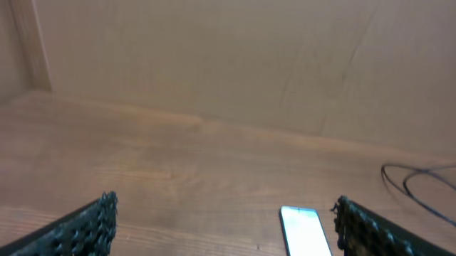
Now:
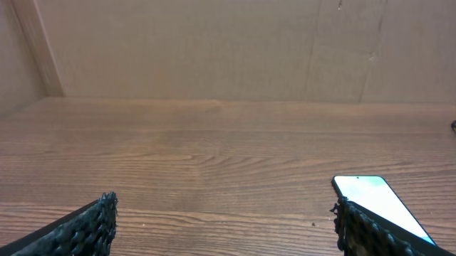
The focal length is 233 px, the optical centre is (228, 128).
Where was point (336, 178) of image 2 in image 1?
[283, 208]
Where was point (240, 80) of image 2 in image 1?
[221, 102]
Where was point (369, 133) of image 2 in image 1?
[319, 168]
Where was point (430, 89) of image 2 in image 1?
[376, 132]
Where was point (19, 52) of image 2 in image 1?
[10, 46]
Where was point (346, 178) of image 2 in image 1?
[290, 209]
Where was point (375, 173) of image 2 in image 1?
[312, 207]
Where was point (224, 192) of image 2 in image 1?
[194, 213]
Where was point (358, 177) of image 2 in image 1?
[298, 209]
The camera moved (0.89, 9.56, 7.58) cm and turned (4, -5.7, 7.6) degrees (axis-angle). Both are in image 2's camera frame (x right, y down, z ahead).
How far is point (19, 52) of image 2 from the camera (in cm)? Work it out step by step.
In image 1: (10, 46)
Lens distortion: small
Corrected for the turn = (10, 46) rotated by (-4, 5.7, -7.6) degrees = (46, 95)
Disparity in y = 95 − 52 = 43 px
Pixels from centre = 95 − 128 = -33 px
Depth = (focal length × move down − pixels from centre × move ahead) ÷ disparity = (233 × 9.56 − (-33) × 7.58) ÷ 43 = (2227.48 − (-250.14)) ÷ 43 = 2477.62 ÷ 43 = 57.6 cm
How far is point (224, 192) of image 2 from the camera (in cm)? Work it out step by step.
In image 1: (194, 213)
Lens distortion: small
Corrected for the turn = (194, 213) rotated by (-4, 5.7, -7.6) degrees = (230, 234)
Disparity in y = 234 − 192 = 42 px
Pixels from centre = 234 − 128 = 106 px
Depth = (focal length × move down − pixels from centre × move ahead) ÷ disparity = (233 × 9.56 − 106 × 7.58) ÷ 42 = (2227.48 − 803.48) ÷ 42 = 1424 ÷ 42 = 33.9 cm
